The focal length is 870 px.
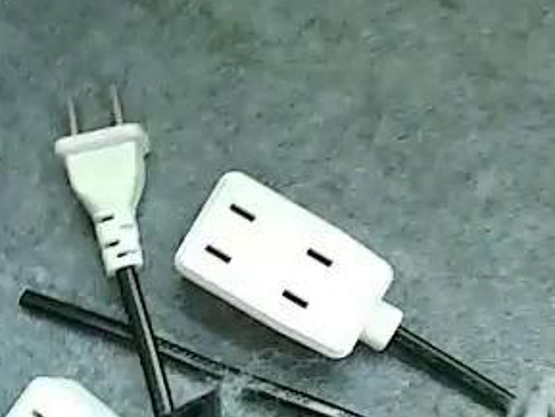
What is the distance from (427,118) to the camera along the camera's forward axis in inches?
9.33

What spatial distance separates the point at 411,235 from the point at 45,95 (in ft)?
0.360

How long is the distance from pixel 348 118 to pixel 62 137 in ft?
0.262

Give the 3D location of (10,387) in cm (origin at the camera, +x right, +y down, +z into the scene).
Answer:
(-7.3, 4.9, 23.2)

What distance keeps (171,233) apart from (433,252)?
0.232 ft

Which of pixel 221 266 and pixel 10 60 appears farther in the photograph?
pixel 10 60

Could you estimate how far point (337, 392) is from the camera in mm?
225

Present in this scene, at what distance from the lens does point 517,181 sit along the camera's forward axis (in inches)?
9.11

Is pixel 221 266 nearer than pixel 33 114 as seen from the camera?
Yes

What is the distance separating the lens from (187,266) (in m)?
0.217

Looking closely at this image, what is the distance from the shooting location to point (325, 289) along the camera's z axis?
21.0 centimetres

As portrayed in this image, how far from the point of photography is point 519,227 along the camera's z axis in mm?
229

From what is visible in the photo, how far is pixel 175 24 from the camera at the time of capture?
0.817 feet

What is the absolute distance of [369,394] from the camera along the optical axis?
224mm

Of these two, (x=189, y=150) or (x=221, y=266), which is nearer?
(x=221, y=266)

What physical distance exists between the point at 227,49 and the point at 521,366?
117mm

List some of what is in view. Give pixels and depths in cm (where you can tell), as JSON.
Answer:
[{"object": "loose plug", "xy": [106, 171], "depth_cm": 23.6}, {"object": "double socket", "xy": [287, 264], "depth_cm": 21.1}, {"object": "soft cord", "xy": [152, 364]}]

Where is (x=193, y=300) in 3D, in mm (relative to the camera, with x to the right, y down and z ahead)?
(-23, 25, 232)
